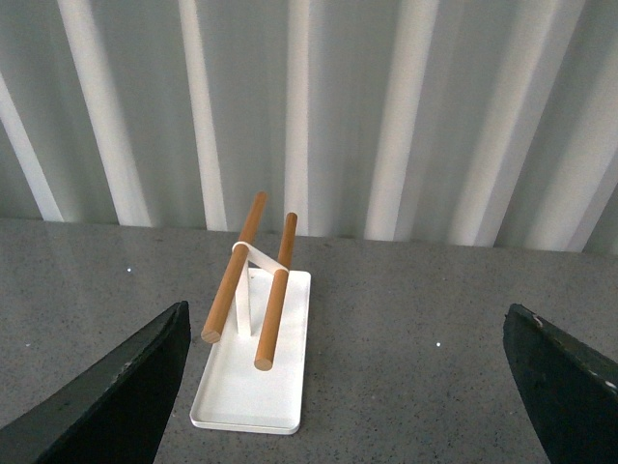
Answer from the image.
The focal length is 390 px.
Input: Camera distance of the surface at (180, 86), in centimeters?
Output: 58.0 cm
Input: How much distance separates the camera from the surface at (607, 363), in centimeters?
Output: 7.5 cm
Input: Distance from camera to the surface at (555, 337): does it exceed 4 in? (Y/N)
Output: N
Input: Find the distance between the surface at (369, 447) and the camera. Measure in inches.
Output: 14.3 in
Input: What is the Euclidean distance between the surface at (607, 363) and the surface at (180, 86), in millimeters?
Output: 619 mm
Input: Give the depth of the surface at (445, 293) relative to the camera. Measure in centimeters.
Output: 57.0 cm
